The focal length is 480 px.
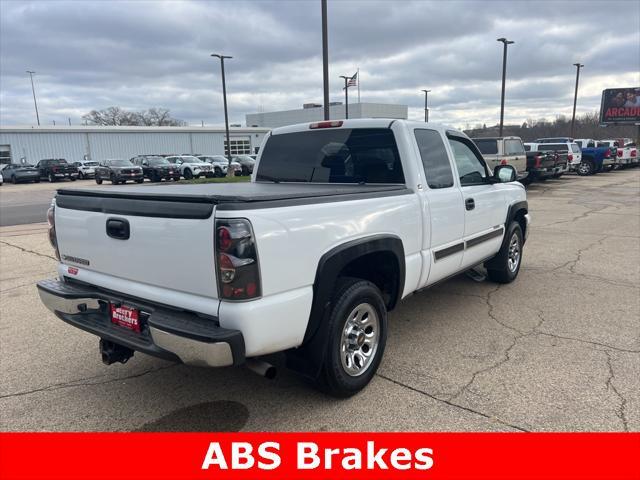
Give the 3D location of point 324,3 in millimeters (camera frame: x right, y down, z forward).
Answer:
(125, -6583, 13406)

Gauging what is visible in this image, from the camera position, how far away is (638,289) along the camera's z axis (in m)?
5.85

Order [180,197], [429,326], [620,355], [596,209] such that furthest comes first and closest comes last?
[596,209], [429,326], [620,355], [180,197]

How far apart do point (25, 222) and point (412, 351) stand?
13.3 metres

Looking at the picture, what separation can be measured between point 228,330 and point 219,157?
35440 millimetres

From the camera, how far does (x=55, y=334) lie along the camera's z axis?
15.5 ft

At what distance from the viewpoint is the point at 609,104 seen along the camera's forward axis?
52.6m

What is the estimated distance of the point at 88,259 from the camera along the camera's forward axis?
3352mm

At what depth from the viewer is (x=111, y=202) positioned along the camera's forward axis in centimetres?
310

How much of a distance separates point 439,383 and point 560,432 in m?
0.87

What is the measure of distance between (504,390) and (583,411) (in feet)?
1.65

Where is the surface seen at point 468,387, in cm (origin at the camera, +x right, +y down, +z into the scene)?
(108, 108, 351)

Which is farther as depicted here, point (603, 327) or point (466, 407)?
point (603, 327)

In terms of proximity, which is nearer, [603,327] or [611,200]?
[603,327]

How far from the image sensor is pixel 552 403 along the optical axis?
10.7 feet

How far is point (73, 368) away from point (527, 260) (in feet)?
21.0

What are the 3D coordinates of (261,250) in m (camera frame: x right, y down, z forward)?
(-0.31, 0.06, 2.58)

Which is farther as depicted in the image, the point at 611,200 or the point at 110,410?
the point at 611,200

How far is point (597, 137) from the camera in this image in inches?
2520

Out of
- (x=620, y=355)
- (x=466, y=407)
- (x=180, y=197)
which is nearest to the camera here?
(x=180, y=197)

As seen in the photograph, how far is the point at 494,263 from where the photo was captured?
596 centimetres

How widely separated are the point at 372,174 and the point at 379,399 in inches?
73.5

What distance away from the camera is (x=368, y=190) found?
11.5ft
